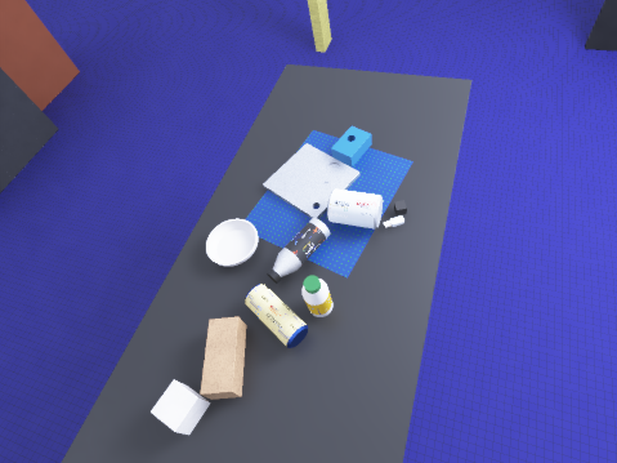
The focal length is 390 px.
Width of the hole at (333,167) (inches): 1.3
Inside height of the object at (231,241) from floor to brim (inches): 0.9
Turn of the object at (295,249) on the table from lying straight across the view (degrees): 48
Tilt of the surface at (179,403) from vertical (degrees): 90
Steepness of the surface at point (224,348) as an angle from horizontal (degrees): 0
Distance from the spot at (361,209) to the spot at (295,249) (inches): 6.3
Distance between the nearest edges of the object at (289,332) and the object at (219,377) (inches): 1.0
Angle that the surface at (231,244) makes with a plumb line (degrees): 90
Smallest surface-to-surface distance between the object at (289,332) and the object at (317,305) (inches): 1.0
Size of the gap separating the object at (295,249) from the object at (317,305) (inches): 2.4
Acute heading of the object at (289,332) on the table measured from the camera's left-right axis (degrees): 46
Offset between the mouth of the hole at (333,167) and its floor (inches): 0.2
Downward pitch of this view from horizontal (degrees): 57
